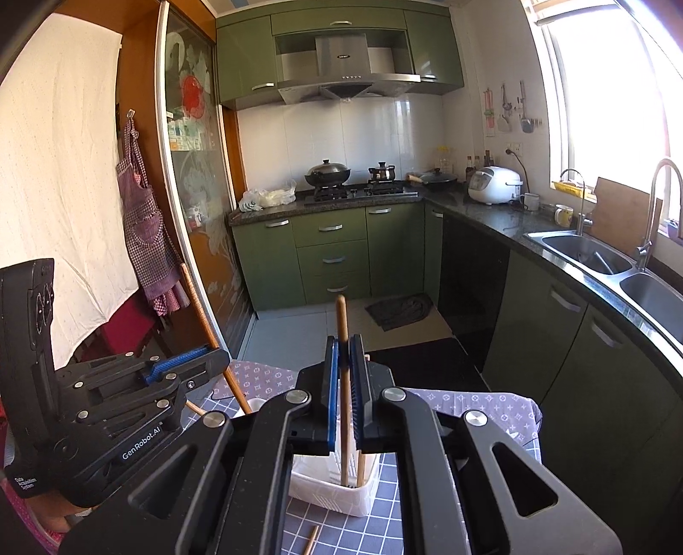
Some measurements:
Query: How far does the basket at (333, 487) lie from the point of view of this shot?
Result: ~6.3in
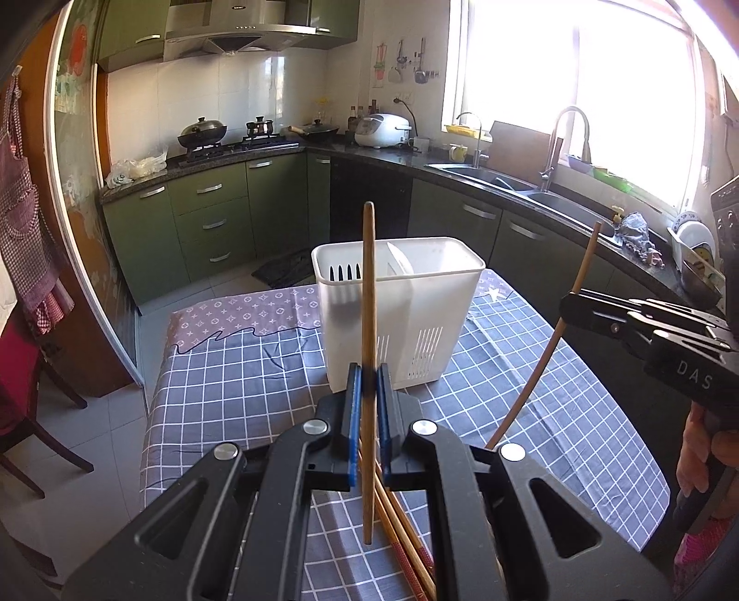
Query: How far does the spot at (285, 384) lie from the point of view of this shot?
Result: ~12.3in
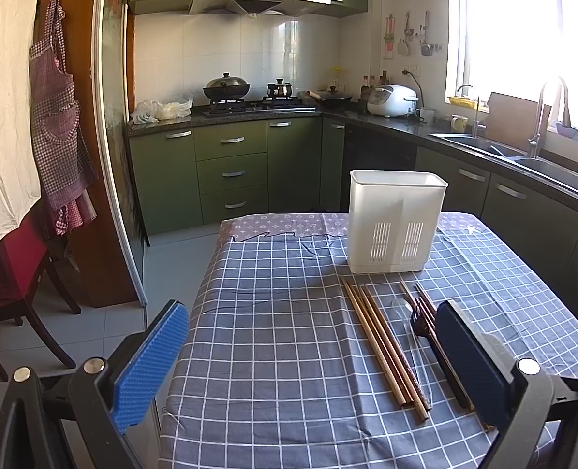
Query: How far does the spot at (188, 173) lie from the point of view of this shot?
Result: ~69.3in
